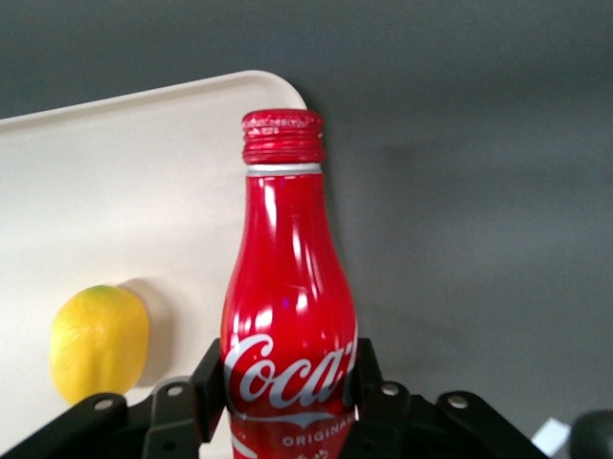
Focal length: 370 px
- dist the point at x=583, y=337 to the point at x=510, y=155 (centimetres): 13.4
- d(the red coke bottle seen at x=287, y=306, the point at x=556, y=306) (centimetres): 21.8
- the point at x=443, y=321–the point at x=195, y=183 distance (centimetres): 19.3
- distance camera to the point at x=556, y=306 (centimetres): 24.5
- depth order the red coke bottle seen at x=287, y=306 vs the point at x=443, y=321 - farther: point at x=443, y=321
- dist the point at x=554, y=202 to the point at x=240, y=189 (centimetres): 20.3
